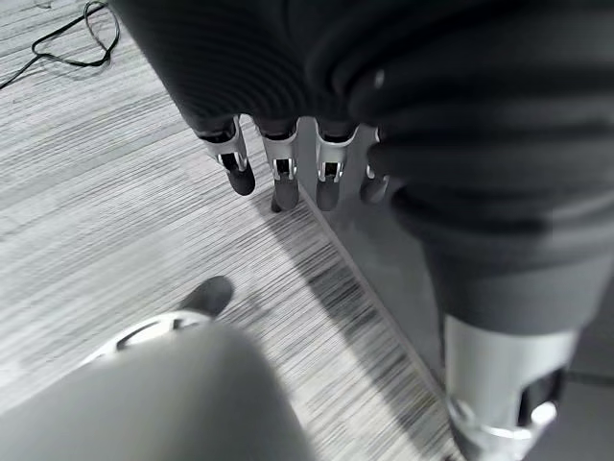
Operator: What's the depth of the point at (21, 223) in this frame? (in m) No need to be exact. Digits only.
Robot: 0.54
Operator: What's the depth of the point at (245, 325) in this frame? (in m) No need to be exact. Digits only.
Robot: 0.57
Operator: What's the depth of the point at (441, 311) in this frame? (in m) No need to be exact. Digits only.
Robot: 0.07
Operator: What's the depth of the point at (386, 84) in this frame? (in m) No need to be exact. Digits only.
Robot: 0.06
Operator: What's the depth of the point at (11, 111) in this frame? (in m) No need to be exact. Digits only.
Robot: 0.57
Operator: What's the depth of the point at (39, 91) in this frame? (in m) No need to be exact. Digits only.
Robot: 0.59
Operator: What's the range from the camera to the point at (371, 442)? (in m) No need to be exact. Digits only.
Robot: 0.58
